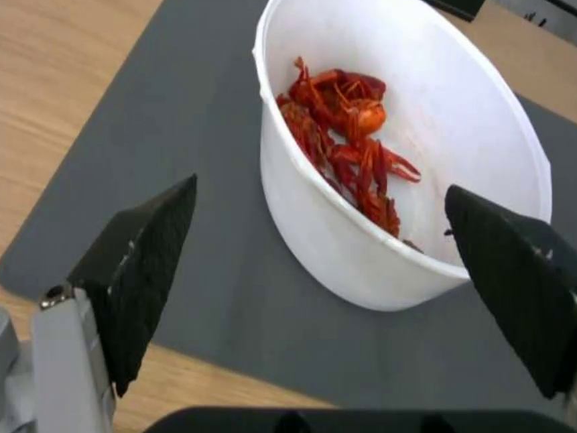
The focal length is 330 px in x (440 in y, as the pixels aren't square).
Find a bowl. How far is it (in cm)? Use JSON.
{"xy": [457, 122], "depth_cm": 30.7}
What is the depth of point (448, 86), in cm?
31.1
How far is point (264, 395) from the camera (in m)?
0.208
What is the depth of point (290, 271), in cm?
25.1
